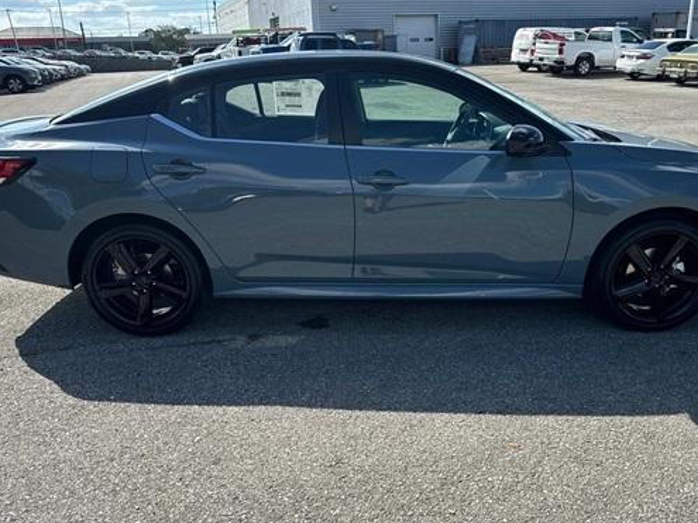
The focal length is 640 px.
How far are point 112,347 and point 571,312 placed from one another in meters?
2.94

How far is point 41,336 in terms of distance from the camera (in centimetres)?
413

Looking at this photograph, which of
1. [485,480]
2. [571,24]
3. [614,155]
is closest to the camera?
[485,480]

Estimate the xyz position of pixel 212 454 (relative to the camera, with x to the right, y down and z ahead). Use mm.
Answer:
(-610, 864, 2885)

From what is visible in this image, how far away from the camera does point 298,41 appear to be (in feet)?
71.7

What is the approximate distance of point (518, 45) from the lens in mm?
30405

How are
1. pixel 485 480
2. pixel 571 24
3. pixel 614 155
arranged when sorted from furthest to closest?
pixel 571 24 > pixel 614 155 > pixel 485 480

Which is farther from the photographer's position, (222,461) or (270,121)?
(270,121)

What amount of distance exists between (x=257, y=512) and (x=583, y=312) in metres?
2.67

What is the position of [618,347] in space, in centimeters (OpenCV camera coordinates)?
(160, 51, 373)

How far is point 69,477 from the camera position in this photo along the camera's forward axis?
2.77m

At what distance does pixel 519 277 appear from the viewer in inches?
151

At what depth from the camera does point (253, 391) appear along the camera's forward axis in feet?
11.2

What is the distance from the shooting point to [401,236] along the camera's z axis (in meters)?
3.75

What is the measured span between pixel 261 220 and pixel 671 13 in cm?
5077

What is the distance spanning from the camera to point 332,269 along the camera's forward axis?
12.7ft

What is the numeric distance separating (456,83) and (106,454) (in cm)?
270

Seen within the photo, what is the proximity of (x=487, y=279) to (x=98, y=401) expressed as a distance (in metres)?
2.26

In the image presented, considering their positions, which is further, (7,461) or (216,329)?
(216,329)

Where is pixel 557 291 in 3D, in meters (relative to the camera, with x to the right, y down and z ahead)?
(1.27, 0.18, 3.86)

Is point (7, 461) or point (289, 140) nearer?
point (7, 461)

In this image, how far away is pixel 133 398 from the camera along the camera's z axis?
3.38 m

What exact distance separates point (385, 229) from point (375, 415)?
3.68 feet
